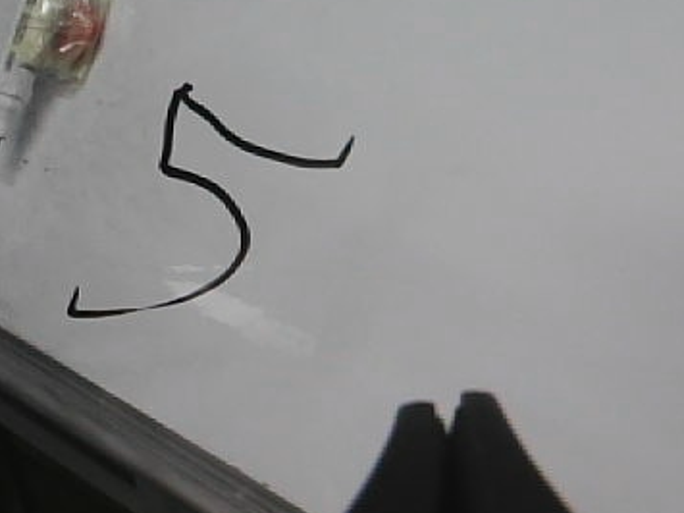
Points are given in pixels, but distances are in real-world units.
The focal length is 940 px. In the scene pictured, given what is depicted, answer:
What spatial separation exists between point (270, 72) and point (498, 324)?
14.4 cm

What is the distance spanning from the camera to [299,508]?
348 millimetres

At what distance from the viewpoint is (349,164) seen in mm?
364

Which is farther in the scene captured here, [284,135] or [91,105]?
[91,105]

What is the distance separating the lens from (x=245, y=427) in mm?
363

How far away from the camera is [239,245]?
1.246ft

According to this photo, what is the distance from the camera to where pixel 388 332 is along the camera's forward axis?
34.4 cm

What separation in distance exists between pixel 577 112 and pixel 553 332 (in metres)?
0.08

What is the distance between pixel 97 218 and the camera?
0.41 m

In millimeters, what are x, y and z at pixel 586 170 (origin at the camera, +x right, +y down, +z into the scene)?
(85, -30, 319)

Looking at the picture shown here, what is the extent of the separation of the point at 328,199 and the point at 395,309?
5.3 cm

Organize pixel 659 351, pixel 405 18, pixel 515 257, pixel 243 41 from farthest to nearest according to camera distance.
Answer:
pixel 243 41, pixel 405 18, pixel 515 257, pixel 659 351

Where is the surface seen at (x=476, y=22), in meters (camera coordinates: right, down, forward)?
(0.051, -0.088, 0.349)

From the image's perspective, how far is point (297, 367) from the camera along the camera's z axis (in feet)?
1.18

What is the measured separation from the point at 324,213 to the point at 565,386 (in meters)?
0.12

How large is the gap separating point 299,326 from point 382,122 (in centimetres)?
8.4

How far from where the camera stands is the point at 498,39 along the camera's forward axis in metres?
0.34

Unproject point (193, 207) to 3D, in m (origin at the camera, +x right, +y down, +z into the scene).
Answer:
(-0.060, -0.020, 0.394)

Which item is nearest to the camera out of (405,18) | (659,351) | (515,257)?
(659,351)

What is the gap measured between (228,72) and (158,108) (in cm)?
3.6

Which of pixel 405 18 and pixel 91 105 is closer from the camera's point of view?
pixel 405 18

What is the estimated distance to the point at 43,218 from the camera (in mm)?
427

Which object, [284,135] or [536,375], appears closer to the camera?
[536,375]
